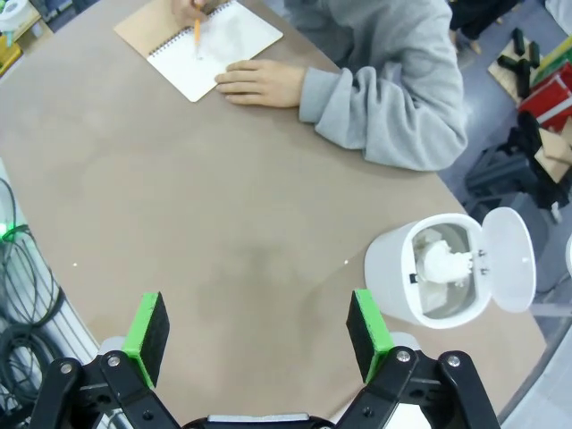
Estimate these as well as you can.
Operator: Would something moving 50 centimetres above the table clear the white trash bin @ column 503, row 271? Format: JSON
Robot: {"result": true}
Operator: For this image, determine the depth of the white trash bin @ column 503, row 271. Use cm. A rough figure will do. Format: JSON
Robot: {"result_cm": 30}
